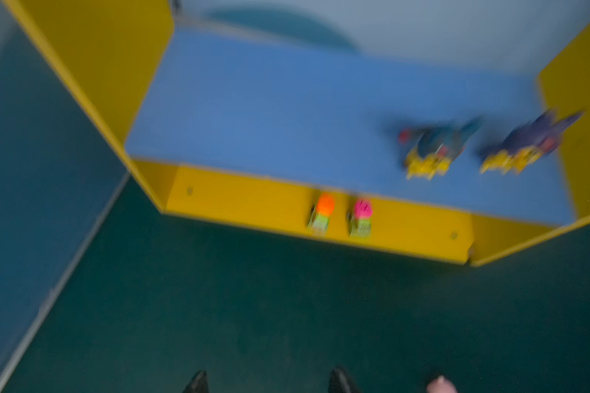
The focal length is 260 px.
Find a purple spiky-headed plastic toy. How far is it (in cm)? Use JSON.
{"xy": [533, 140], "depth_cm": 22.5}
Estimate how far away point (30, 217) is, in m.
0.33
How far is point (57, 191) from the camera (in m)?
0.35
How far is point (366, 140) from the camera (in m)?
0.28
